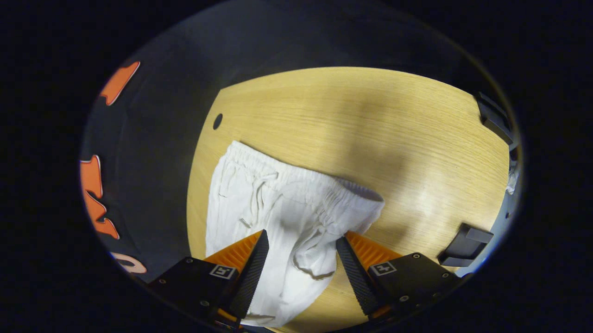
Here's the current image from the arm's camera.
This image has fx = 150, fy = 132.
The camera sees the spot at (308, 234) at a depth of 0.15 m.
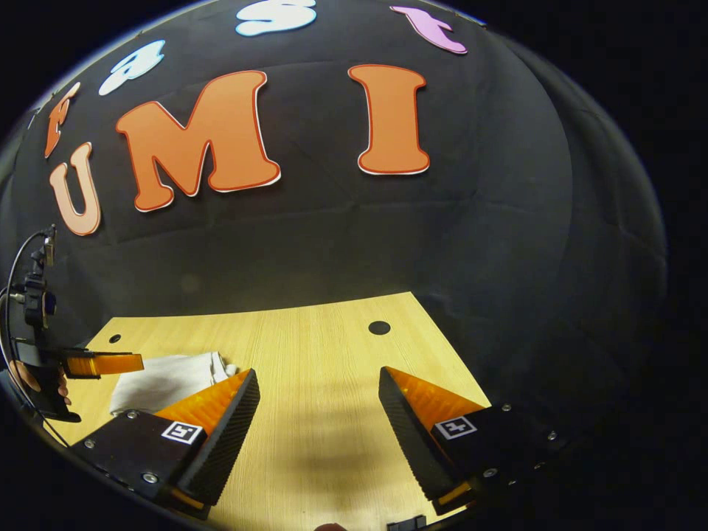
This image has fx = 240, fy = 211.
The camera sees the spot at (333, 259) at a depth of 0.58 m.
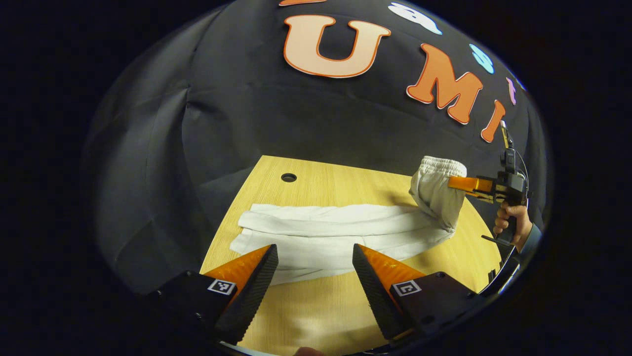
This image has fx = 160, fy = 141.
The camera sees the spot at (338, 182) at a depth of 0.59 m.
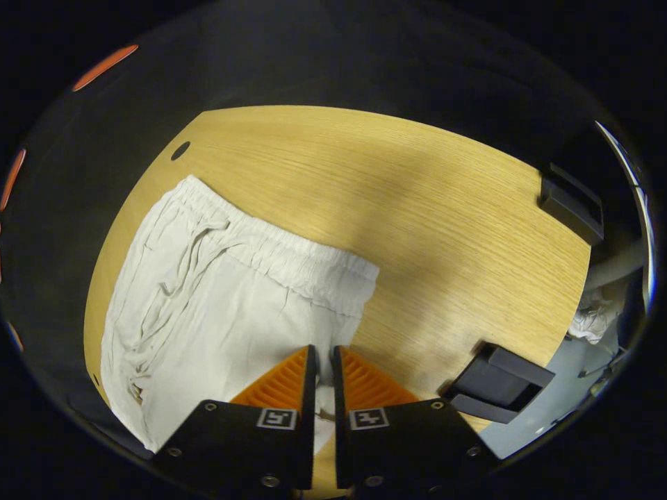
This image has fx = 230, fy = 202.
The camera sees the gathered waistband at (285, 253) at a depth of 0.17 m.
